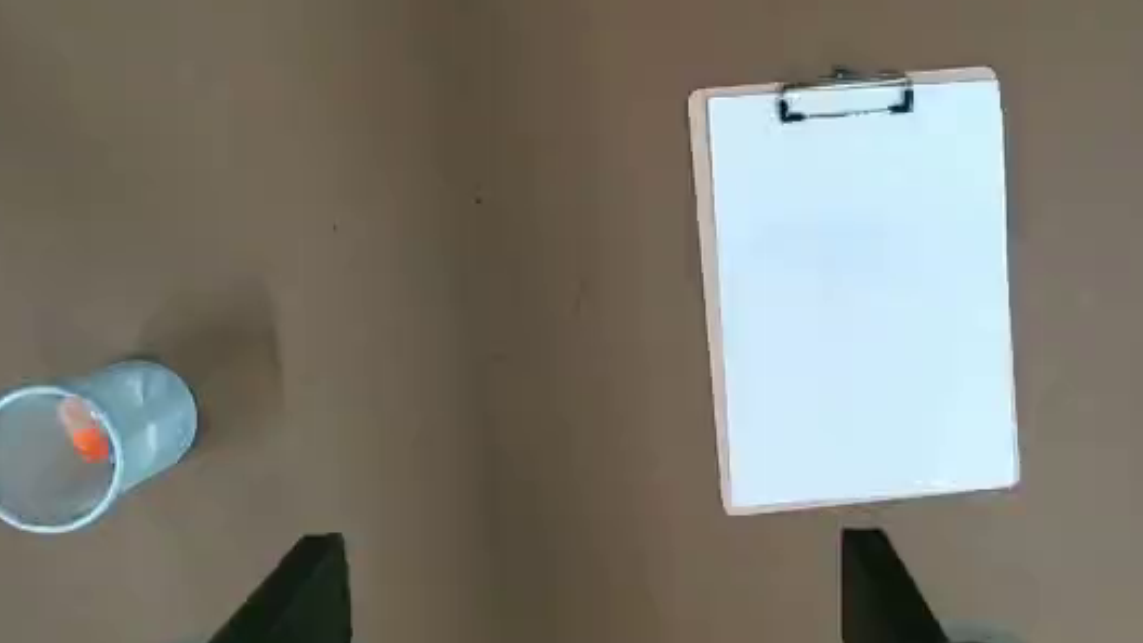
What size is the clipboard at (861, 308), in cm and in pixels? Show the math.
Physical span ≈ 31.4 cm
Edges: (841, 70), (878, 501)
Apparent span = √((878 − 841)² + (501 − 70)²) = 433 px
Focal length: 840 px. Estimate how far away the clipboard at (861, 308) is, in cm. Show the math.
Distance = focal length × physical span / apparent span = 840 × 31.4 / 433 = 60.9 cm
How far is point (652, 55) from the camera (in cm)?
59.3
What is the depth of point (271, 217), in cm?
59.1
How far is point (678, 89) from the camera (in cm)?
59.5
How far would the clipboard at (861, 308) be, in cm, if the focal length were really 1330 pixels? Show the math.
Distance = focal length × physical span / apparent span = 1330 × 31.4 / 433 = 96.4 cm
